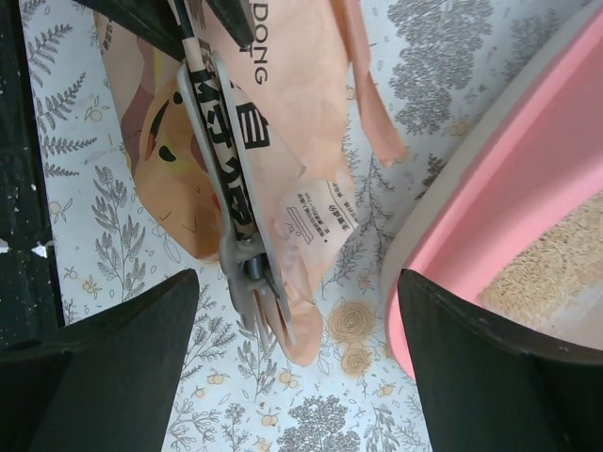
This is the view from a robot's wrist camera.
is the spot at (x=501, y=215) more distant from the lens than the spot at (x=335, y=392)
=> No
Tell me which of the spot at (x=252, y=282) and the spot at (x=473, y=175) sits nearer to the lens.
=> spot at (x=252, y=282)
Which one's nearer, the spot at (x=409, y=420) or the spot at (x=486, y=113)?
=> spot at (x=486, y=113)
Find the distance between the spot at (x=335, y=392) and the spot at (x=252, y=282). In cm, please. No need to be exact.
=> 25
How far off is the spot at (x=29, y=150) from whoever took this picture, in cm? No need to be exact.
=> 26
